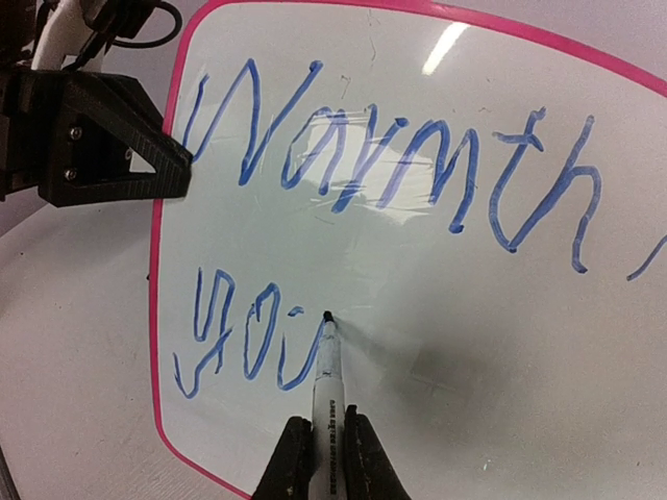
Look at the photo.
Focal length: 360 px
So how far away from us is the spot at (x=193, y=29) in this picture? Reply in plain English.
Relative to the camera, the spot at (x=193, y=29) sits at a depth of 13.4 cm.
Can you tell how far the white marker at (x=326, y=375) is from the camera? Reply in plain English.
The white marker at (x=326, y=375) is at a depth of 11.0 cm.
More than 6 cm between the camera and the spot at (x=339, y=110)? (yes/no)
yes
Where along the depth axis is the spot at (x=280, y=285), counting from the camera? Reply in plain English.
The spot at (x=280, y=285) lies at roughly 14.6 cm from the camera.
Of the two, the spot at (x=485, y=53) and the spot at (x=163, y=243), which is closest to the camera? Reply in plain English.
When the spot at (x=485, y=53) and the spot at (x=163, y=243) are compared by distance to the camera, the closer is the spot at (x=485, y=53).
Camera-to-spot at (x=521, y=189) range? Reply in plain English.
The depth at the spot at (x=521, y=189) is 10.5 cm.
